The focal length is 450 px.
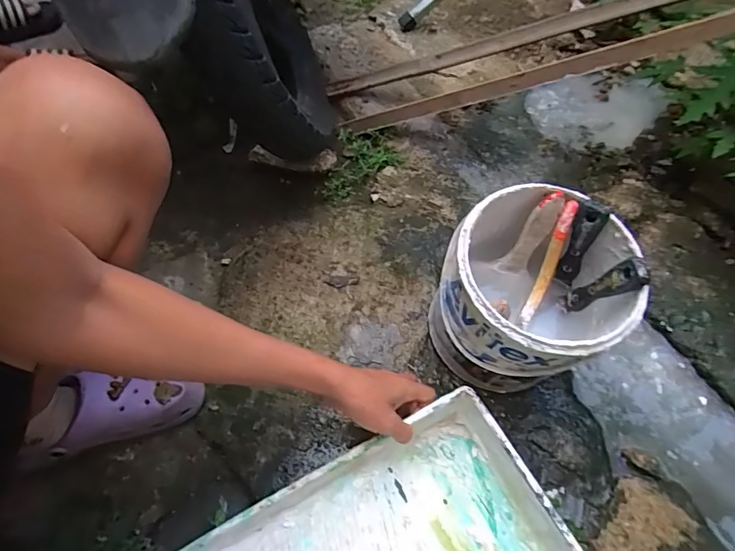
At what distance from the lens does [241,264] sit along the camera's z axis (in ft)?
2.201

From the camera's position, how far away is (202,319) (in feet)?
1.173

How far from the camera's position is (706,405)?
1.851 feet

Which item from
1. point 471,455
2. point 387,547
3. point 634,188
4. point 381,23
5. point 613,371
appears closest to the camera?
point 387,547

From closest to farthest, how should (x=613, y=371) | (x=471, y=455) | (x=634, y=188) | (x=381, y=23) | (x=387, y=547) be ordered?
(x=387, y=547) → (x=471, y=455) → (x=613, y=371) → (x=634, y=188) → (x=381, y=23)

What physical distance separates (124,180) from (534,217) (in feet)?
1.287

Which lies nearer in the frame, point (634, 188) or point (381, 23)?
point (634, 188)

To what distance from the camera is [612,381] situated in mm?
584

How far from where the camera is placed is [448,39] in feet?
3.250

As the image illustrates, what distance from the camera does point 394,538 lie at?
0.465 m

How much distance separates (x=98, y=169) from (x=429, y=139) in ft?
2.010

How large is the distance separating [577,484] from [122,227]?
1.739ft

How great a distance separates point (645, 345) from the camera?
0.608m

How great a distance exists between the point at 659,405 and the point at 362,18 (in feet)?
3.157

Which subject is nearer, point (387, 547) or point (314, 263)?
point (387, 547)

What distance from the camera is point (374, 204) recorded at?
0.730m

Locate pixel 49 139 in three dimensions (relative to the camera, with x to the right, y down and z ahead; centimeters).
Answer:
(-19.6, -8.4, 28.0)

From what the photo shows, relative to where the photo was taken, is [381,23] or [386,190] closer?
[386,190]

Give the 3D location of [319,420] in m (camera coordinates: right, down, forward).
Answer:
(-0.058, 0.176, 0.550)

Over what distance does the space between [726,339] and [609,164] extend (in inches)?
13.63

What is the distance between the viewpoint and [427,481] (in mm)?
504

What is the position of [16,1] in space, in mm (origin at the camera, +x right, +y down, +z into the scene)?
(-788, -614, 1018)

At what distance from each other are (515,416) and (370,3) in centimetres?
96.0
